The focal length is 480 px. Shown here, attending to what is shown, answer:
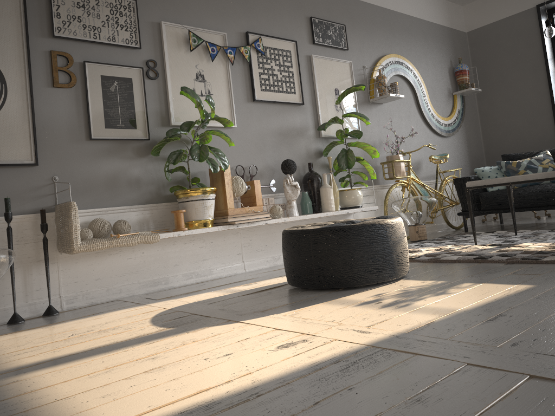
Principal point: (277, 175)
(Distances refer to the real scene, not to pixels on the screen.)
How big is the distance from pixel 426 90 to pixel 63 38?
416 cm

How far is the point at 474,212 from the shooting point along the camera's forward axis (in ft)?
16.2

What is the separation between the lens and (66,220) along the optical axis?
273cm

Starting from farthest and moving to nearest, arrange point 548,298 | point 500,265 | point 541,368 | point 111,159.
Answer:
point 111,159, point 500,265, point 548,298, point 541,368

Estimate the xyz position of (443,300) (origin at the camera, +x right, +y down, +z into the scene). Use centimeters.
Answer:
(70, 53, 202)

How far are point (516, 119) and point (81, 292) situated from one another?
560 centimetres

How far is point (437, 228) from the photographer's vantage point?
220 inches

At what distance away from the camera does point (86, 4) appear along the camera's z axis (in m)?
3.23

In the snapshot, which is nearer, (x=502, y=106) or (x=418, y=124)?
(x=418, y=124)

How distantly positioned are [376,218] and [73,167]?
6.30 ft

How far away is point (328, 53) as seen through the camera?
4.77 metres

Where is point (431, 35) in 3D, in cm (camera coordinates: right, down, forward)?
(196, -178, 610)

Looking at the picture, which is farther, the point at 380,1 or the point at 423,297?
the point at 380,1

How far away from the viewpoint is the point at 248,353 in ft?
5.15

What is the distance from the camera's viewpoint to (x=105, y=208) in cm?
313

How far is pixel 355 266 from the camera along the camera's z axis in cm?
249

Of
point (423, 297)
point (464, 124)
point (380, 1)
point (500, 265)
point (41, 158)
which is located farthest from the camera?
point (464, 124)

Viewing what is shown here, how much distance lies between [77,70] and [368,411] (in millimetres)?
2866

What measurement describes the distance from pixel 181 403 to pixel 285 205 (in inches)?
111

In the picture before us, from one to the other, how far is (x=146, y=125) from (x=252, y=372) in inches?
93.6

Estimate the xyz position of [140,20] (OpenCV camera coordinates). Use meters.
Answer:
(-1.00, -1.13, 3.50)

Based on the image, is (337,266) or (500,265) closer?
(337,266)

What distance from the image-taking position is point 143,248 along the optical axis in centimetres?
329
